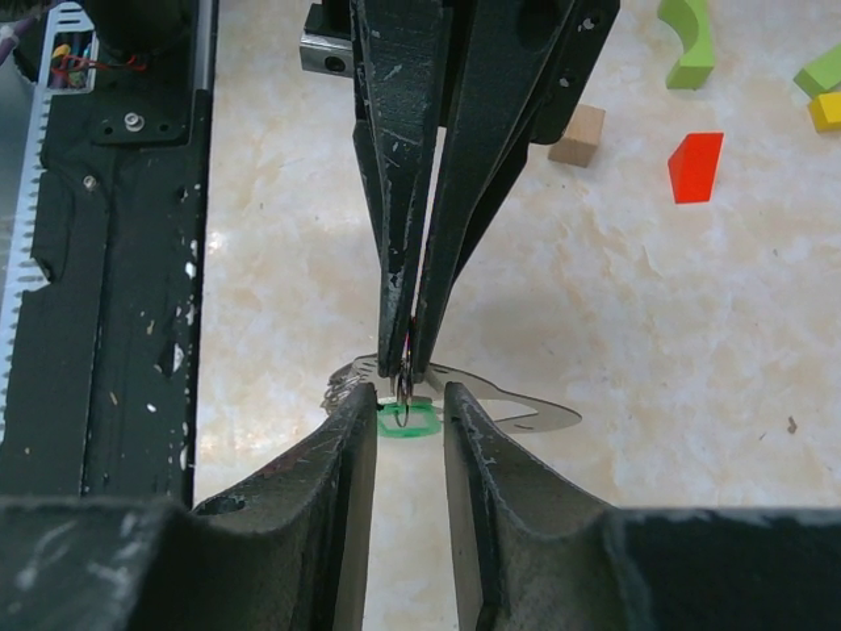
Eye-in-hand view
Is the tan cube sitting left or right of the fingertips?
right
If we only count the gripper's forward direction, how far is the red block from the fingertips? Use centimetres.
approximately 25.4 cm
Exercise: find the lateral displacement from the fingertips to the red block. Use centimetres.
right: 19.0 cm
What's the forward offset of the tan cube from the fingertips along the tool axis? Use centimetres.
approximately 26.6 cm
